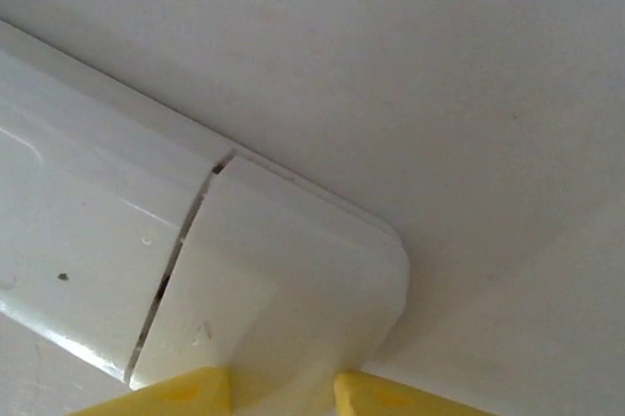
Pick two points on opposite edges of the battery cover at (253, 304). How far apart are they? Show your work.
Real size: about 3.5 cm
Endpoints: (176, 263), (362, 363)
Size in pixels = sqrt((362 - 176)^2 + (363 - 263)^2) = 211 px
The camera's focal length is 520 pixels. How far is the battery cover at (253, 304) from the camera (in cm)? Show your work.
Depth = focal length * real size / size in pixels = 520 * 3.5 / 211 = 8.6 cm
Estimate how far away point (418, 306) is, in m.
0.09
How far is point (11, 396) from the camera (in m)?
0.14
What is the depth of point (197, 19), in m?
0.09
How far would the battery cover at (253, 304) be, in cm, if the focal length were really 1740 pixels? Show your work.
Depth = focal length * real size / size in pixels = 1740 * 3.5 / 211 = 28.9 cm
